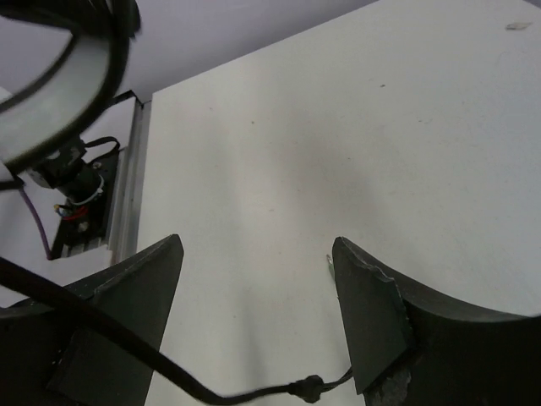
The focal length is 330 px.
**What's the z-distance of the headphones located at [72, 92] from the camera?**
The camera is separated from the headphones located at [72, 92] by 14.6 cm.

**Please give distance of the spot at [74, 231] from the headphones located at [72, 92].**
Measured in 3D, the distance from the spot at [74, 231] to the headphones located at [72, 92] is 45.6 cm.

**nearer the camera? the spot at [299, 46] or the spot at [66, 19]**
Looking at the spot at [299, 46] and the spot at [66, 19], the camera sits closer to the spot at [66, 19].

